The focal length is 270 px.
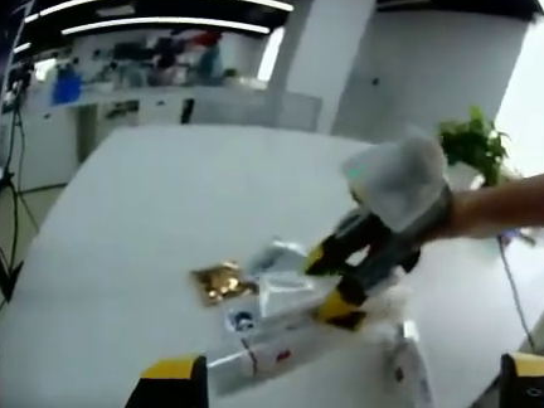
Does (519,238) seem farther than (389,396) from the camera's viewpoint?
Yes

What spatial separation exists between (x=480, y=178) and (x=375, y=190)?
43.70 inches

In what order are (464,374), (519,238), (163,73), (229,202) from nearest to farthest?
(464,374), (229,202), (519,238), (163,73)

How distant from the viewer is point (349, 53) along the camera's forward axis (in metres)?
2.556

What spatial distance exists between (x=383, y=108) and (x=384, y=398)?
10.628ft

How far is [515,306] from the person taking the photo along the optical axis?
0.304 meters

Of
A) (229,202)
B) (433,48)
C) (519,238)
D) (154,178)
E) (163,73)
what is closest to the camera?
(229,202)

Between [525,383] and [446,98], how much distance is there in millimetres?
2885

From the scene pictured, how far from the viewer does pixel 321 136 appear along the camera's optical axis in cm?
122.6

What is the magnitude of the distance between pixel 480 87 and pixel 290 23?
2.112 meters

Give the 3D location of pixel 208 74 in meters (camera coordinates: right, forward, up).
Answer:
(-1.084, 3.717, 1.972)

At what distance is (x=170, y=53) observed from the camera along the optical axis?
396.9 centimetres

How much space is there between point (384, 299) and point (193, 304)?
226mm

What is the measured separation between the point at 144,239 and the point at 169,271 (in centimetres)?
8.3

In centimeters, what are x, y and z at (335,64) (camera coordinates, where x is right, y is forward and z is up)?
(58.6, 260.0, 154.5)

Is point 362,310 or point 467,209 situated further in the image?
point 362,310

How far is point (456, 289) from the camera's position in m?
0.345

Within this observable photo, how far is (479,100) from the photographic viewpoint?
5.974 ft

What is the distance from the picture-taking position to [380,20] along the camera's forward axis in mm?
2821

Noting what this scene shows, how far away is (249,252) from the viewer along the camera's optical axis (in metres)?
0.372

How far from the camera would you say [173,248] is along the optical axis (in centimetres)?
35.7

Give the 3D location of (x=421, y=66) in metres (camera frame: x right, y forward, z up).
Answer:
(1.502, 2.359, 1.620)

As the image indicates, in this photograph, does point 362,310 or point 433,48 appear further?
point 433,48
